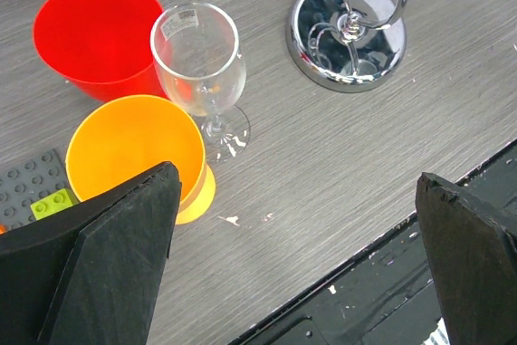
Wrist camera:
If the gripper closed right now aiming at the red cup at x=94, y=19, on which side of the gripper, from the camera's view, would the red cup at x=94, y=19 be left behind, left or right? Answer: left
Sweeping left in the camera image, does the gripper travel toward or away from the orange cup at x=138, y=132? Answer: toward
